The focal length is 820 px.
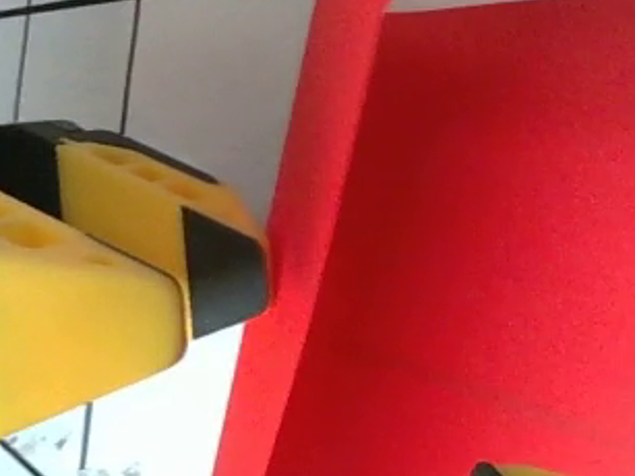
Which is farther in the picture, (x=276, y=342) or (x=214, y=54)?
(x=214, y=54)

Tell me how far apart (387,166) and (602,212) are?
56 mm

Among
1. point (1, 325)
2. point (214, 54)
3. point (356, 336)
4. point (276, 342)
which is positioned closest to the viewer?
point (1, 325)

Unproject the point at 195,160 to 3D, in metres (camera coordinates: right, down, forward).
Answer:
(-0.040, -0.026, 0.266)

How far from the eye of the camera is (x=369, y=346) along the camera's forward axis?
20.9 centimetres

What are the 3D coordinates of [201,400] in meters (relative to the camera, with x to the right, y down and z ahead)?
(-0.037, 0.051, 0.257)

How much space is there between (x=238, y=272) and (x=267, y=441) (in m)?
0.084

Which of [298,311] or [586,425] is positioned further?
[298,311]

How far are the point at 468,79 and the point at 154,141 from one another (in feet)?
0.427

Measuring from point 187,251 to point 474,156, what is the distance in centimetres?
6.9

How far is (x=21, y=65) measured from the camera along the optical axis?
368mm

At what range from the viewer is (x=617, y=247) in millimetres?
166

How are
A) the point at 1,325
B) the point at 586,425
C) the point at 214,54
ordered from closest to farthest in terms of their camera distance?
the point at 1,325
the point at 586,425
the point at 214,54

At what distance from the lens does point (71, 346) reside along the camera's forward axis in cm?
13.0

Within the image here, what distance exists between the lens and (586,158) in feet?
0.560

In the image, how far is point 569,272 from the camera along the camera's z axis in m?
0.172

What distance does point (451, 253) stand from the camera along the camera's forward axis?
19.3cm

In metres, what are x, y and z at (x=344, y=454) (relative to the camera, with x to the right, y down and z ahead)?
(0.006, 0.055, 0.214)

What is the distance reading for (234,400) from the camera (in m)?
0.243

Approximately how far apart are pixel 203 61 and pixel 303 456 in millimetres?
128

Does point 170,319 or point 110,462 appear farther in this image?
point 110,462

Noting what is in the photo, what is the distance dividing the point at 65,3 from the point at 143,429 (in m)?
0.183

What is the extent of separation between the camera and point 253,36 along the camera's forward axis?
247 mm
